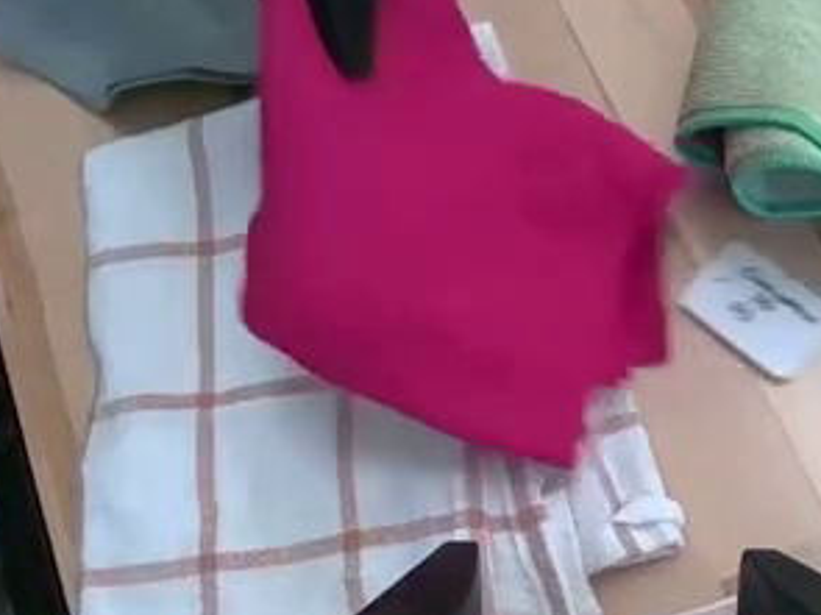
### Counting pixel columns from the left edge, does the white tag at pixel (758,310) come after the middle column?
yes

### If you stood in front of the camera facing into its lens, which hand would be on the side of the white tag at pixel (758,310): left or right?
left

